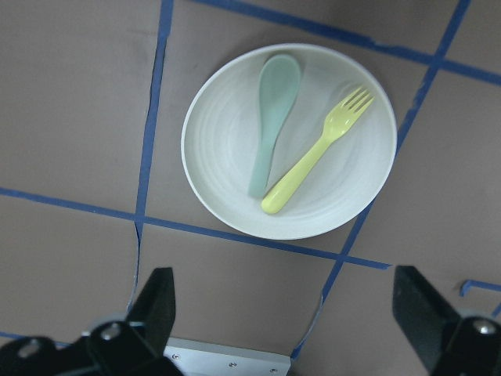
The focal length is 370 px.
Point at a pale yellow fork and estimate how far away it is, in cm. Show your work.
Pixel: (317, 149)
Opposite edges: (263, 210), (366, 89)
Apparent size = √((366 - 263)² + (210 - 89)²) = 159 px
True size ≈ 15.5 cm
Depth = focal length · true size / apparent size = 370 · 15.5 / 159 = 36.1 cm
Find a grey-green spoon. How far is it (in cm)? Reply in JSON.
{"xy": [269, 117], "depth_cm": 34.8}
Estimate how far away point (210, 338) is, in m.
0.506
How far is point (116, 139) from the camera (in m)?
0.358
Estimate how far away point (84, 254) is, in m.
0.427
